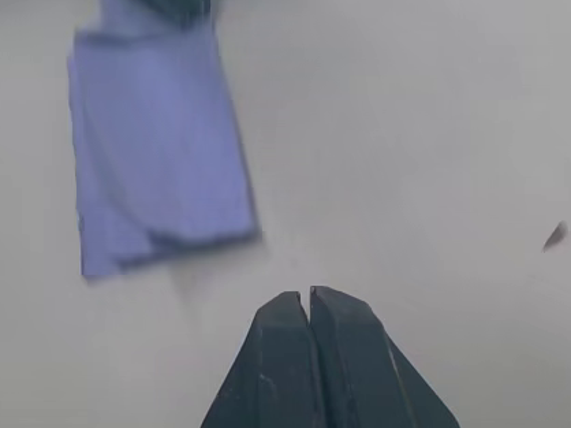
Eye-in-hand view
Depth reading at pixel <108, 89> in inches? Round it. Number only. 6
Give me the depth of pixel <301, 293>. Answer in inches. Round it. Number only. 4
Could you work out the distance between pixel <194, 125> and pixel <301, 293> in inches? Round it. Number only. 2
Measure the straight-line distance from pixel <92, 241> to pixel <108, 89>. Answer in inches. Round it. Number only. 2
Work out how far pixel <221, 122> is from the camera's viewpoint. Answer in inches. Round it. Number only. 5
